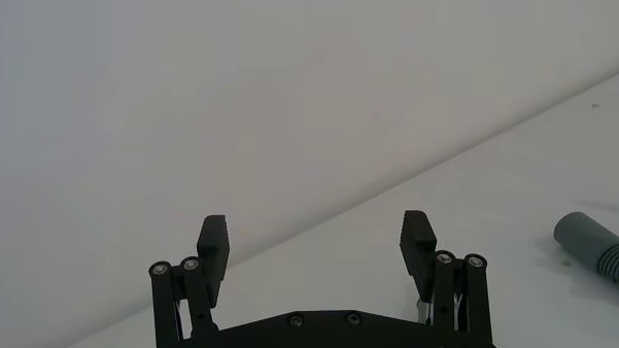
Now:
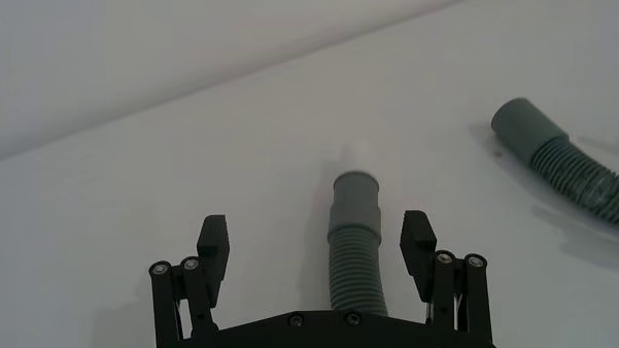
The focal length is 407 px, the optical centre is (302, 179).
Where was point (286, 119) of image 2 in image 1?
[368, 249]
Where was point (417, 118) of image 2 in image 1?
[484, 236]
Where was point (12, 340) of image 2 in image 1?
out of view
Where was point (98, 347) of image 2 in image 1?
out of view
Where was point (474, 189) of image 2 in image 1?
[547, 299]
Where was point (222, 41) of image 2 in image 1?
[308, 189]
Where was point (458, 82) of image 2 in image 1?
[519, 197]
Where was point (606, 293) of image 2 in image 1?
out of view
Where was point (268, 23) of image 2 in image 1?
[343, 169]
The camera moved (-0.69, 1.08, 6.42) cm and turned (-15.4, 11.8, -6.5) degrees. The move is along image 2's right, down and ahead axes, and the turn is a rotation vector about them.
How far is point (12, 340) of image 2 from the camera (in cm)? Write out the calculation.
Match in image 1: out of view, so can't triangulate
Estimated depth ≈ 21.8 cm
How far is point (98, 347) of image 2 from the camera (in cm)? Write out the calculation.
Match in image 1: out of view, so can't triangulate
Estimated depth ≈ 20.8 cm
